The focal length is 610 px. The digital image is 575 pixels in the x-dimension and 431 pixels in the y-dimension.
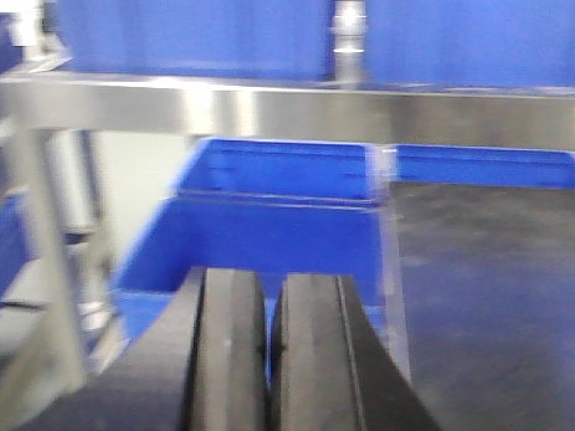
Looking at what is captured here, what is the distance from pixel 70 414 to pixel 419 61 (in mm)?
663

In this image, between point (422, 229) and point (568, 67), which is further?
point (568, 67)

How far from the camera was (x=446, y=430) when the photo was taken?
37.7 centimetres

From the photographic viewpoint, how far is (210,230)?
1262mm

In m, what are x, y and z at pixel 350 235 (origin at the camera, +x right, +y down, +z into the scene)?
(0.121, 0.038, 1.189)

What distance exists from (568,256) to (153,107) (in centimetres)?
44.3

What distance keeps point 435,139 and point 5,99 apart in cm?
49.9

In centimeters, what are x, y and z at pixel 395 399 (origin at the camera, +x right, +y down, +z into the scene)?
(1.4, 2.4, 8.3)

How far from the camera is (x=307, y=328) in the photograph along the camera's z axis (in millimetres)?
99

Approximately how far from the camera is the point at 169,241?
1200mm

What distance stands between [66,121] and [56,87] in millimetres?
49

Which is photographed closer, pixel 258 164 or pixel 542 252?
pixel 542 252

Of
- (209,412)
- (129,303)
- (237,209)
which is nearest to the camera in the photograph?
(209,412)

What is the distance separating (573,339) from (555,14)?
361 mm

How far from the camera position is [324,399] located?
84 mm

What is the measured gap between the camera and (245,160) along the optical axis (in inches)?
52.61

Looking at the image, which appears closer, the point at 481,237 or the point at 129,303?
the point at 481,237

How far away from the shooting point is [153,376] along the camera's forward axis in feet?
0.27

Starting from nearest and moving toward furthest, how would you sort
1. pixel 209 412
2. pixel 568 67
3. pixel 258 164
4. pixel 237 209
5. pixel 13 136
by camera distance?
pixel 209 412 → pixel 568 67 → pixel 13 136 → pixel 237 209 → pixel 258 164

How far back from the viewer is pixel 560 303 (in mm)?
488

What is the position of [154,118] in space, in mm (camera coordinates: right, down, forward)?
(-152, -111, 691)

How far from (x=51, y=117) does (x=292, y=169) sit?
2.253 feet

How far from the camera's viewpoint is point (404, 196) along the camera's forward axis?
2.079 feet
